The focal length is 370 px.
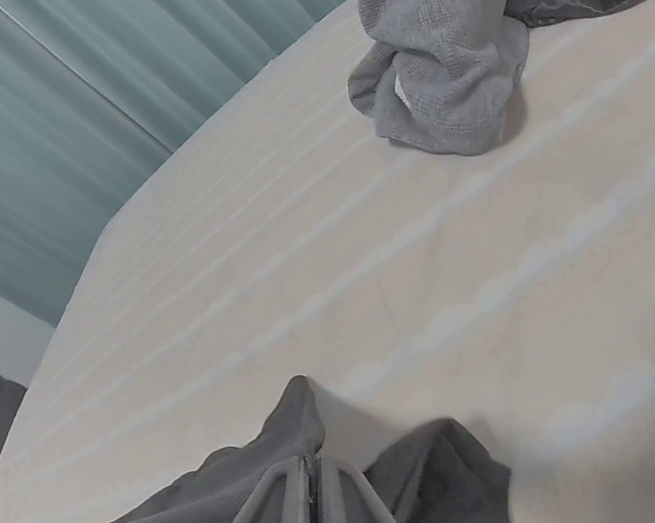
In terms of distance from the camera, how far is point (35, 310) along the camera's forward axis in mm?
2058

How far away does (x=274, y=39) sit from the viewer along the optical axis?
49.91 inches

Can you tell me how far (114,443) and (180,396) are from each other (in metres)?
0.127

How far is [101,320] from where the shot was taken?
63.0 centimetres

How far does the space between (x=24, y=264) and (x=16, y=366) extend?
2.211ft

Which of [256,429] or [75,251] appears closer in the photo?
[256,429]

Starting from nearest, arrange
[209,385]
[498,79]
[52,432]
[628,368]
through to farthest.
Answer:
1. [628,368]
2. [498,79]
3. [209,385]
4. [52,432]

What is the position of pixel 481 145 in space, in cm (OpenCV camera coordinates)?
(10.5, -7.9, 23.9)

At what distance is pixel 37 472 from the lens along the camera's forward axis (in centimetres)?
44.4

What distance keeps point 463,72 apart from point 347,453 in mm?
241

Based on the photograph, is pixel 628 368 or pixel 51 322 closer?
pixel 628 368

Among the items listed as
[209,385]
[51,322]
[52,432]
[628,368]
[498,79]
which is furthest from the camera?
[51,322]

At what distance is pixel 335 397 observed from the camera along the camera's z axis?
0.674ft

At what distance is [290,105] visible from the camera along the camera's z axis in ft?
1.994

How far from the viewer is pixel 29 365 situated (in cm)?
192.1

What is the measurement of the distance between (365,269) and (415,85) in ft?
0.439

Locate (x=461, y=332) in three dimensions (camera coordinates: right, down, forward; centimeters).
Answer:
(6.9, 3.6, 18.2)

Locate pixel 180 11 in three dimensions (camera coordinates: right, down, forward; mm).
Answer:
(-525, -923, 1148)

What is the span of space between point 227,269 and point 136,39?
1.314m

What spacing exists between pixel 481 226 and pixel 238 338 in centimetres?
20.6

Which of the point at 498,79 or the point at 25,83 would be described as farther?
the point at 25,83

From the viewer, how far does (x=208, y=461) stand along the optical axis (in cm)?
23.1

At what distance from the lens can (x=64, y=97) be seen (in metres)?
1.270
